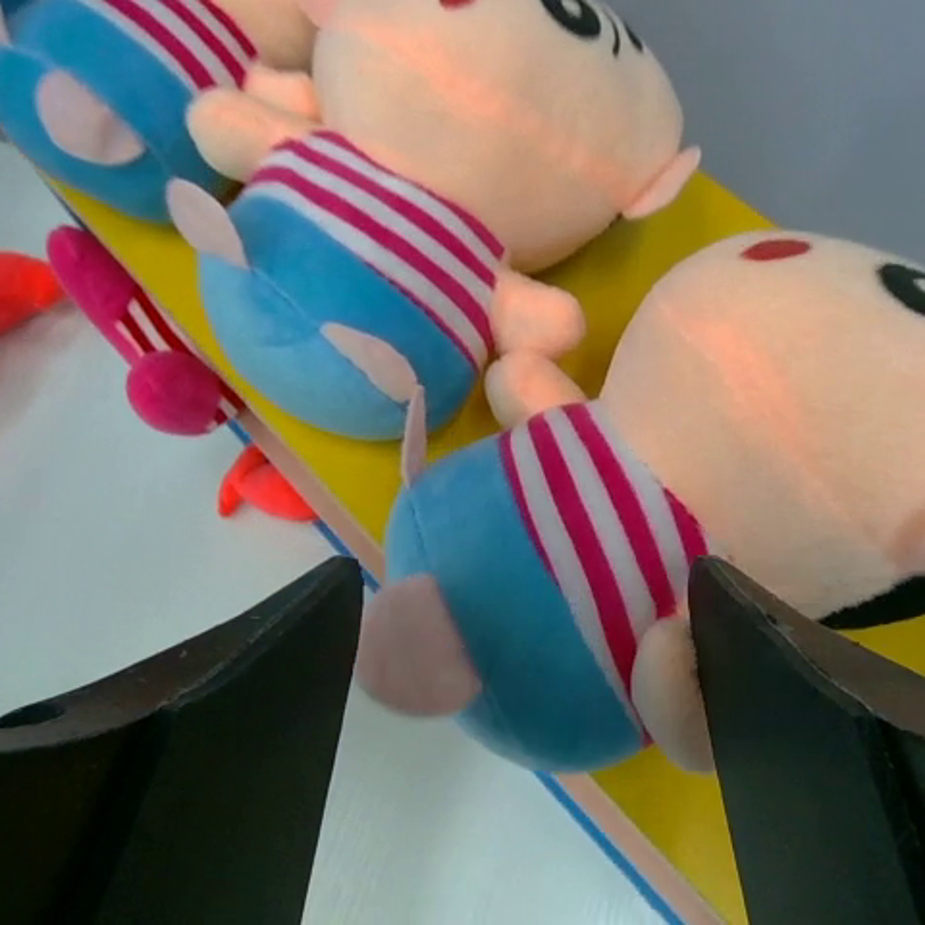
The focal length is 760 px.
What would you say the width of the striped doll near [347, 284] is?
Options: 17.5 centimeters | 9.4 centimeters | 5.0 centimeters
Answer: 9.4 centimeters
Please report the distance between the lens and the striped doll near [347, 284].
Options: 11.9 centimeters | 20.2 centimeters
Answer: 20.2 centimeters
